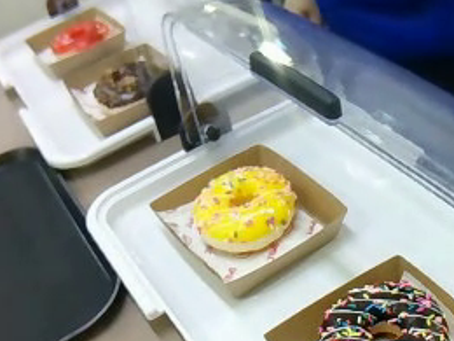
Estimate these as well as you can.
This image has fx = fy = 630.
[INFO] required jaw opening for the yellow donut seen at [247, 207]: 90 millimetres
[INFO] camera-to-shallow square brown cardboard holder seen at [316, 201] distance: 563 millimetres
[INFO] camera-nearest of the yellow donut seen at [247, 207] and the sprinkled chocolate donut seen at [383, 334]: the sprinkled chocolate donut
